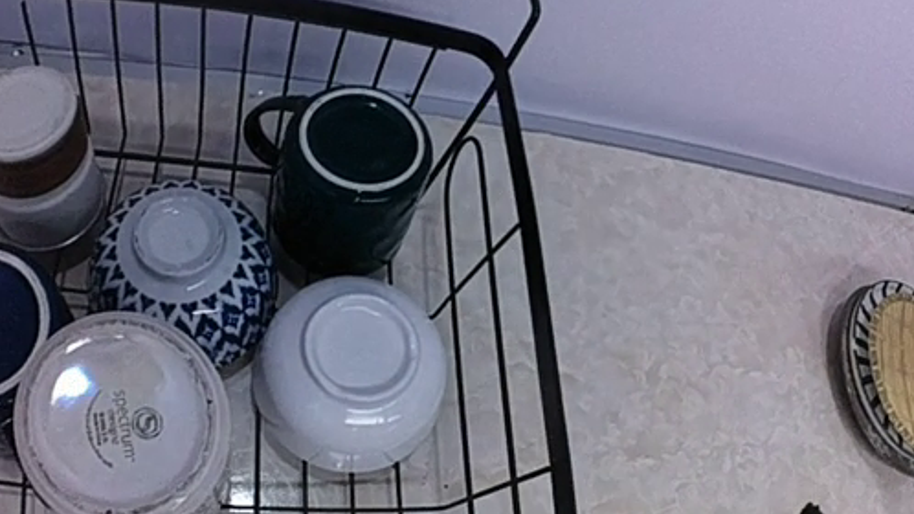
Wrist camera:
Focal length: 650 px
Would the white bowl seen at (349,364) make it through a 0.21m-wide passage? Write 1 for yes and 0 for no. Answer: 1
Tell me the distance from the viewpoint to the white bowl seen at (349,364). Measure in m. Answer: 0.314
